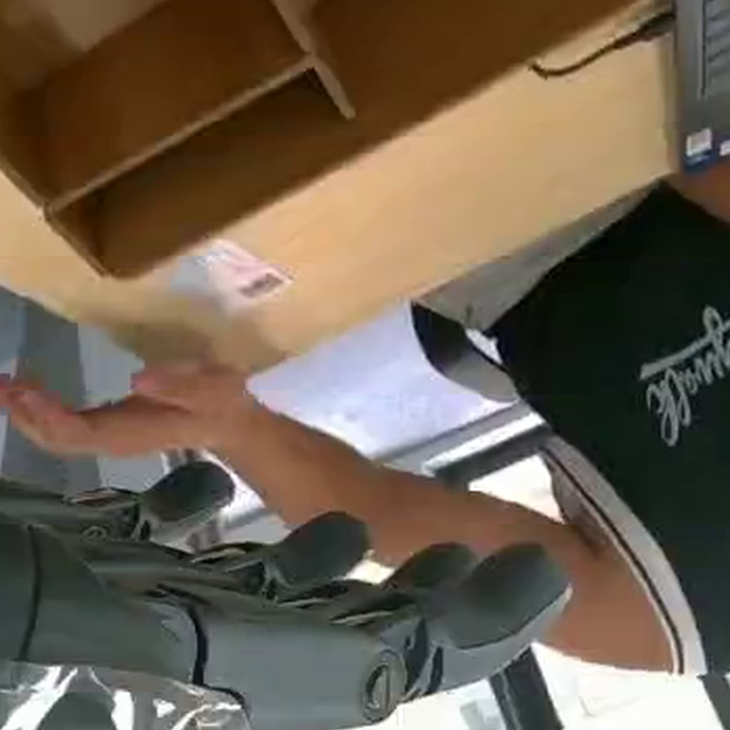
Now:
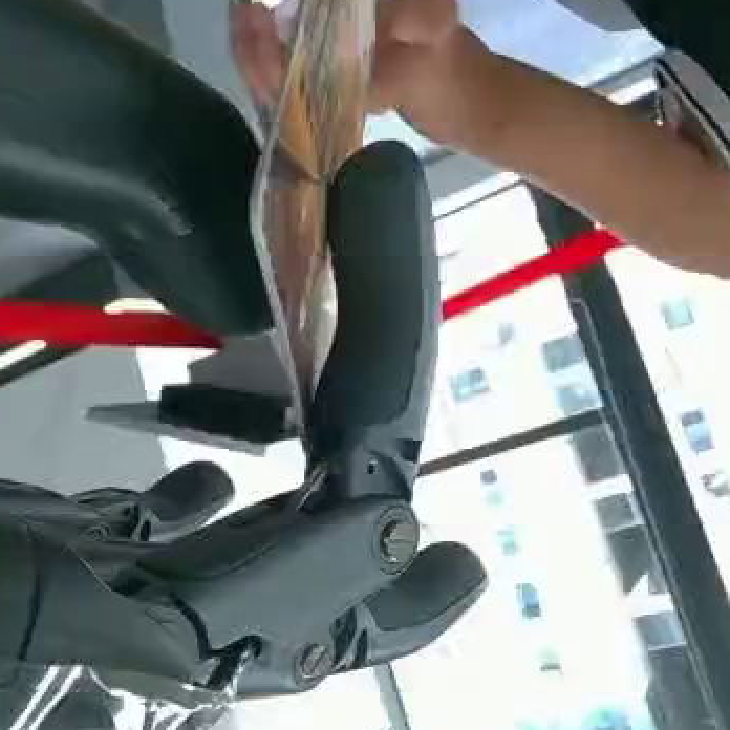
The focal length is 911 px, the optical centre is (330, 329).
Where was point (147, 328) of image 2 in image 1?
hidden
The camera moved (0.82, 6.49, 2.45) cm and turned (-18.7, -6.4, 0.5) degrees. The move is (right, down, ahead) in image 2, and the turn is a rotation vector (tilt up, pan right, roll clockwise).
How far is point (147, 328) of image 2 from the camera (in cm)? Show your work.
Match in image 1: hidden, so can't triangulate
Depth by eye: about 121.0 cm
